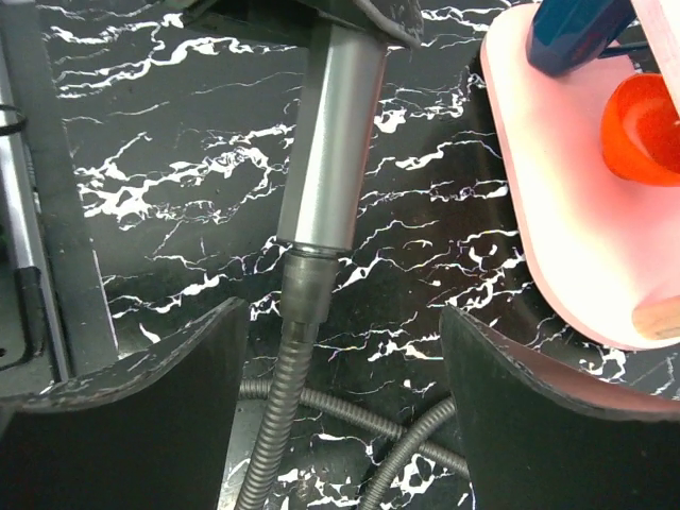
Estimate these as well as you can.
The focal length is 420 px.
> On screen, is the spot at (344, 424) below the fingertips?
Yes.
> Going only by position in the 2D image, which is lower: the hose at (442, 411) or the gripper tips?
The hose at (442, 411).
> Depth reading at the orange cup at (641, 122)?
Roughly 386 millimetres.
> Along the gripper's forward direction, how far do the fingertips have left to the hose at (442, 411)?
Roughly 29 millimetres.
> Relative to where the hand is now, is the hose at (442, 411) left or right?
Right.
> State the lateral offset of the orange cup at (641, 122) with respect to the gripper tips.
Right by 281 millimetres.
